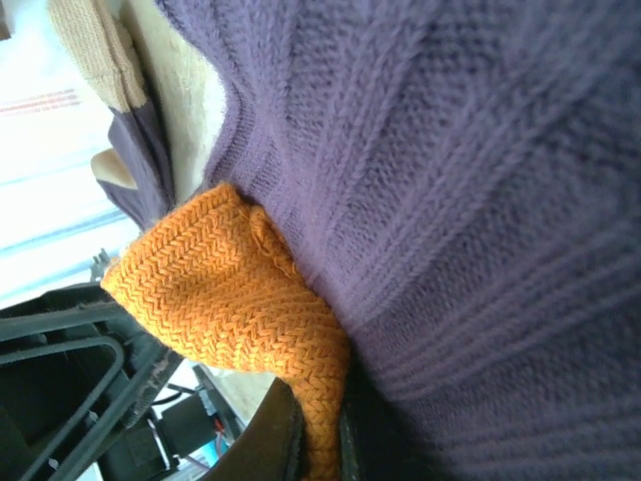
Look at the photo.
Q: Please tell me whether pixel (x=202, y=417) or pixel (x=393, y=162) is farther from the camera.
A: Pixel (x=202, y=417)
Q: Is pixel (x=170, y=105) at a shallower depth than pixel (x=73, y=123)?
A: Yes
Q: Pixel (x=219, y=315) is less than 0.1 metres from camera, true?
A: Yes
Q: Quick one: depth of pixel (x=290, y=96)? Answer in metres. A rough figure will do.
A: 0.06 metres
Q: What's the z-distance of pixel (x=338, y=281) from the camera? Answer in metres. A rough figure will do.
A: 0.07 metres
